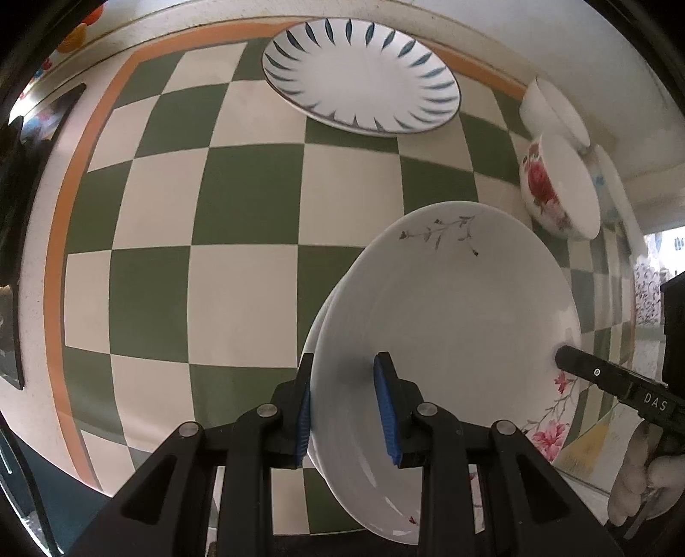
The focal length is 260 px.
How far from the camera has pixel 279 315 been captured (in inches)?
6.92

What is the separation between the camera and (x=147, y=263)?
0.524 ft

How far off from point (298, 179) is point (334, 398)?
155mm

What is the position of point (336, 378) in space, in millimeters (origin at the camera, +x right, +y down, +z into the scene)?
(-3, 41, 117)

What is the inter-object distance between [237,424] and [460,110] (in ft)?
1.084

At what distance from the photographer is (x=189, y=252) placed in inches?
6.57

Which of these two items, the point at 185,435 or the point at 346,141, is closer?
the point at 185,435

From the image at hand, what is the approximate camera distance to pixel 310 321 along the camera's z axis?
0.181 m

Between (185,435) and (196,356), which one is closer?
(185,435)

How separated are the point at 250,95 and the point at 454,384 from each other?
295 mm

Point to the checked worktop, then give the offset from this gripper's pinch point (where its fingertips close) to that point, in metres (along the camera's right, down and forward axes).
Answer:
(240, 205), offset (-0.076, -0.097, 0.046)

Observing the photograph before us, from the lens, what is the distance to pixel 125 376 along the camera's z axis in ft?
0.490

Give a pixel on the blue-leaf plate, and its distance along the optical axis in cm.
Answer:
(364, 72), 20.4 cm

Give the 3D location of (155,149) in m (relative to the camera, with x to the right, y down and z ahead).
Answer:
(-0.167, -0.125, 0.163)

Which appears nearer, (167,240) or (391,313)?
(391,313)

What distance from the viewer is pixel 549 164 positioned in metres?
0.164

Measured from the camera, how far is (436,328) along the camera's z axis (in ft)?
0.523

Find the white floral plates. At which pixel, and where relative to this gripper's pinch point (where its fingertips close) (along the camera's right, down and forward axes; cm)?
[450,325], offset (7.1, -1.1, 3.3)

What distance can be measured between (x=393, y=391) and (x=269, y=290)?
0.116 metres

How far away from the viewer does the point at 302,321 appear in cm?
17.9
